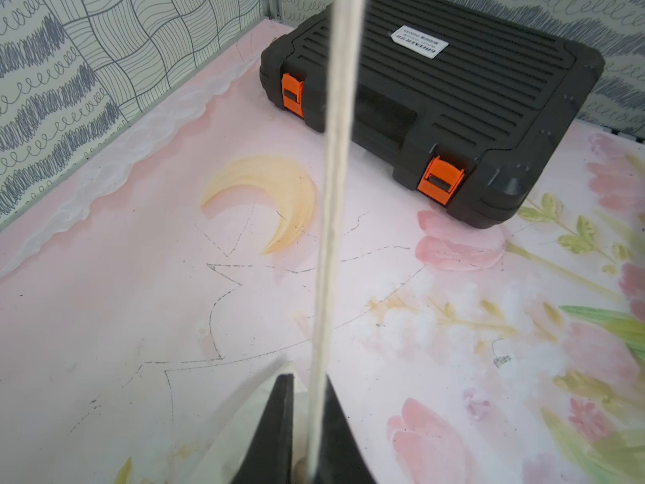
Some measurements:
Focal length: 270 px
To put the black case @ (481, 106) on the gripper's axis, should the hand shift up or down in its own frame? up
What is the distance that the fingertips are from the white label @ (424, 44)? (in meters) about 0.424 meters
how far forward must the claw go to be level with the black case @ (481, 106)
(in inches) about 10.5 inches
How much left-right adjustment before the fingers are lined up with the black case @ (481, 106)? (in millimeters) 198 millimeters to the right
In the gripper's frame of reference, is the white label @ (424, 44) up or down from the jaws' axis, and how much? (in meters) 0.137 meters up
